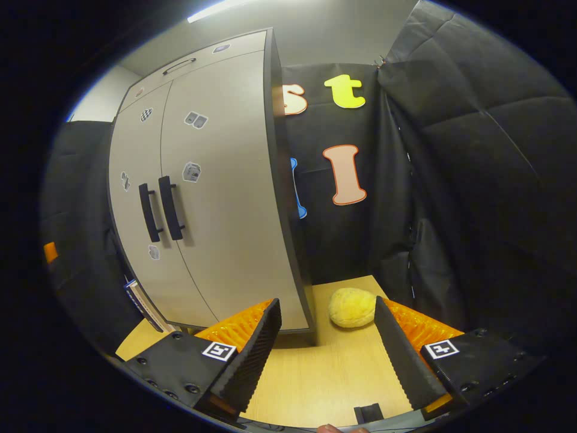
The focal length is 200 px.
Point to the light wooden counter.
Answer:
(326, 385)

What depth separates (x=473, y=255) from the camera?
39.6cm

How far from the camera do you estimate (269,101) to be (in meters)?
0.31

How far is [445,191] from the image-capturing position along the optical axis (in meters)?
0.51

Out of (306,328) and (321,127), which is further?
(321,127)

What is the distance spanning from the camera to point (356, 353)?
1.376 ft

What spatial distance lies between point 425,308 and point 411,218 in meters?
0.55

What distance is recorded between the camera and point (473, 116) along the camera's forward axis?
24.7cm

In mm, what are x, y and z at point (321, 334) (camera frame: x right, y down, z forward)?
(94, 467, 554)

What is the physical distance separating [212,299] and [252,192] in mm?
329

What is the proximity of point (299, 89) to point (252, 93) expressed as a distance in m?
0.65

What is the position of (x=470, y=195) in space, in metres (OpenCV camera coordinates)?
(0.516, -0.075, 0.370)

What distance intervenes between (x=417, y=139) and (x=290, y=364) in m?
1.03

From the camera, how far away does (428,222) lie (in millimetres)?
709

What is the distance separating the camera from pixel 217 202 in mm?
375

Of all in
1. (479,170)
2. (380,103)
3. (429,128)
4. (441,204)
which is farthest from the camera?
(380,103)

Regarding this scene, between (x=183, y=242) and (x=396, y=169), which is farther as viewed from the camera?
(x=396, y=169)

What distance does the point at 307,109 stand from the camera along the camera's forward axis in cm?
79.7
